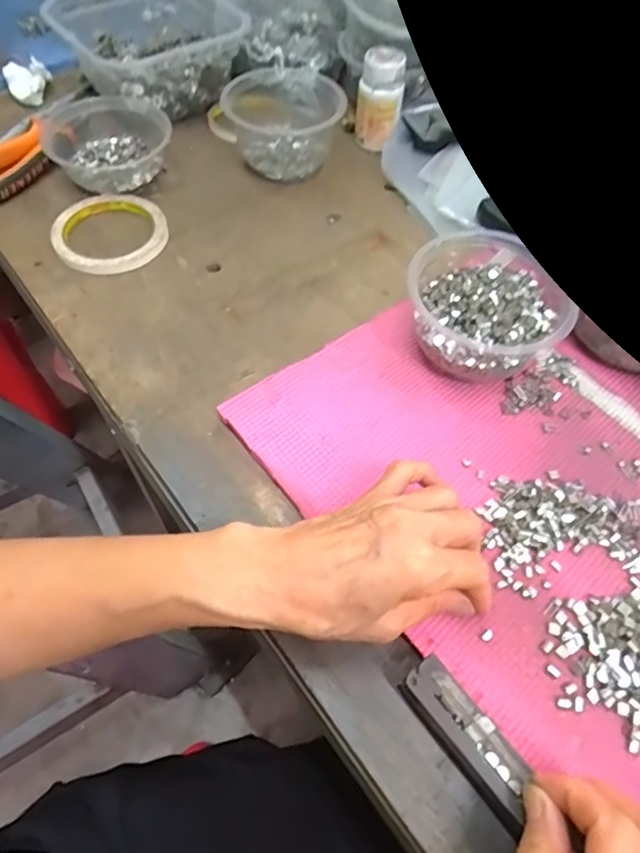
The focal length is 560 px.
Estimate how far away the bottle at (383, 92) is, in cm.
55.9
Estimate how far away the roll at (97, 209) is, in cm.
49.5
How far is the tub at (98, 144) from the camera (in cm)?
54.1
